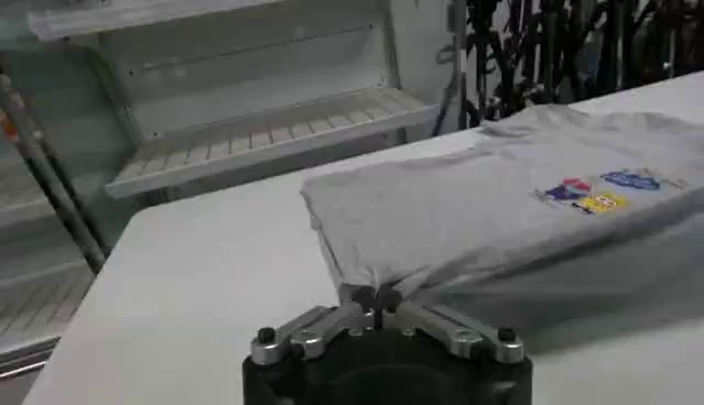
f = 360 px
The camera is separated from the cloth at pixel (495,208) by 432 mm.
The point at (146,249) sits 473 mm from the camera.
Between the point at (662,196) and the point at (589,265), the one that comes first in depth is the point at (589,265).
Relative to the camera, the point at (376,201) is deeper than the point at (507,308) by 217 mm.
From the viewpoint, the point at (565,178) is farther than the point at (360,245) by approximately 65 mm.
The direct distance between the point at (360,245) and the cloth at pixel (495,208) works out to 170 mm.
Straight-line distance, the point at (662,196) to the point at (589,265): 169 mm.
A straight line from the point at (376,201) to the point at (507,308) would be 247 mm long.
